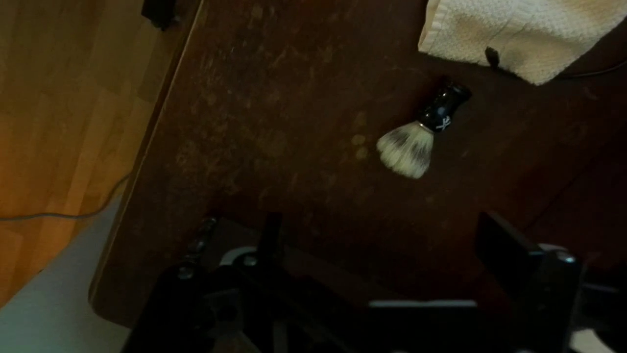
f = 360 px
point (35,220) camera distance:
148.3 centimetres
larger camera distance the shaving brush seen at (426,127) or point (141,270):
point (141,270)
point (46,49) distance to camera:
119.4 centimetres
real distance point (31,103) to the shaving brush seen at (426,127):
145.1 centimetres
